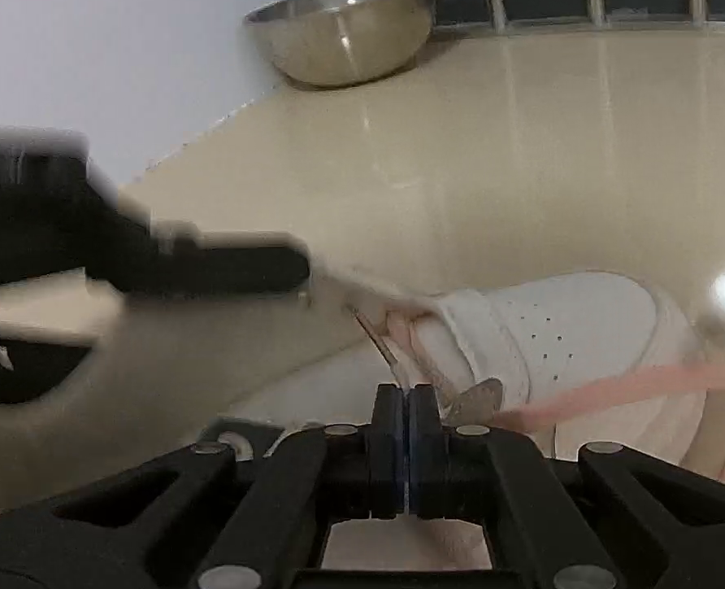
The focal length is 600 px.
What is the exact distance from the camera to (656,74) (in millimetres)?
502

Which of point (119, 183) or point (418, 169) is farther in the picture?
point (119, 183)

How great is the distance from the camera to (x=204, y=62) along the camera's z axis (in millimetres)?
636

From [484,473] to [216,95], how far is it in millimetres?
648

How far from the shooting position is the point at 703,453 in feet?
0.586

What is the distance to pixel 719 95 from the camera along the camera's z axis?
43.5 cm

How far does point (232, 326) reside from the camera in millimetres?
185

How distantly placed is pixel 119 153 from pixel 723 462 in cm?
56.5

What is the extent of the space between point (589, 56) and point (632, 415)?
552 mm

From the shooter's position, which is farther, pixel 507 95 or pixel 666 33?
pixel 666 33

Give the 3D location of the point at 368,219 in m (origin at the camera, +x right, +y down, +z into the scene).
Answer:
(0.004, -0.050, 0.399)

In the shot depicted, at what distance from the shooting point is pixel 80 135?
1.693 feet

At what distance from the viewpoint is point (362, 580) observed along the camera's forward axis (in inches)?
2.34

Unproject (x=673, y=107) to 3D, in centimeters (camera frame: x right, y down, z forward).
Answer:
(25.4, -15.1, 43.3)

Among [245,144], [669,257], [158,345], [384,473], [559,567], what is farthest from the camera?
[245,144]

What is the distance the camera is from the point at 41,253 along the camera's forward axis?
147 millimetres

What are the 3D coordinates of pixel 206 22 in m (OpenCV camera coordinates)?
(-0.183, -0.307, 0.627)

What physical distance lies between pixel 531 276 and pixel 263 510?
252mm

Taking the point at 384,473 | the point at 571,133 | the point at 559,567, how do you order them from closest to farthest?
1. the point at 559,567
2. the point at 384,473
3. the point at 571,133

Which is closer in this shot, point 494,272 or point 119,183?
point 494,272

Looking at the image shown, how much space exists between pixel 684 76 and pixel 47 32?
0.596 metres

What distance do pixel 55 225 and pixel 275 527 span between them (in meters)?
0.110

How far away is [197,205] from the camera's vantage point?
1.623ft
